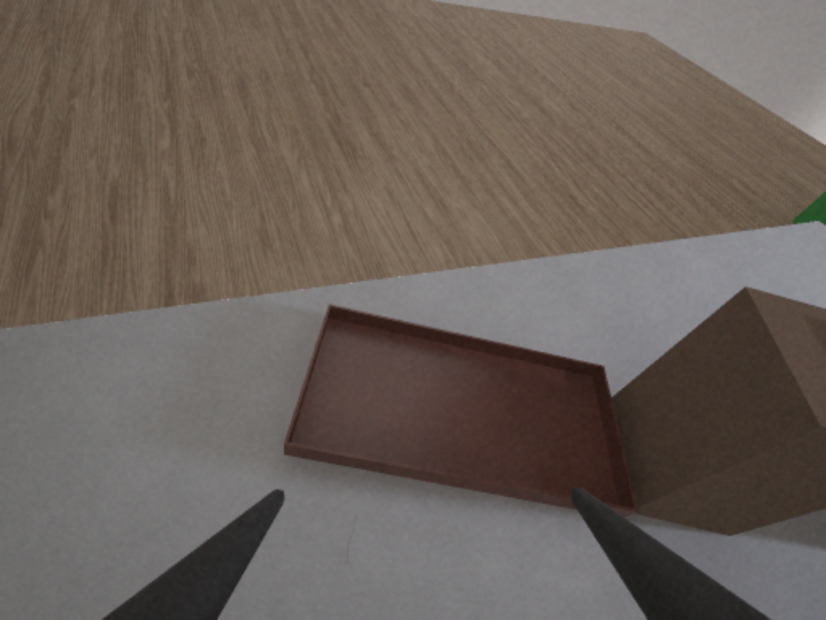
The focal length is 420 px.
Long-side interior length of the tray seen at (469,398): 21.8 centimeters
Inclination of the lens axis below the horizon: 48°
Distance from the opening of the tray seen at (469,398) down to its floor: 1.4 centimeters
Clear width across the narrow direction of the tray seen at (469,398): 10.6 centimeters
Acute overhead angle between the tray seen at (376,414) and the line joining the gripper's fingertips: 6°
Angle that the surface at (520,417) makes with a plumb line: 90°
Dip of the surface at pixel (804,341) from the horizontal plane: 0°
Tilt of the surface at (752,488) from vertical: 0°
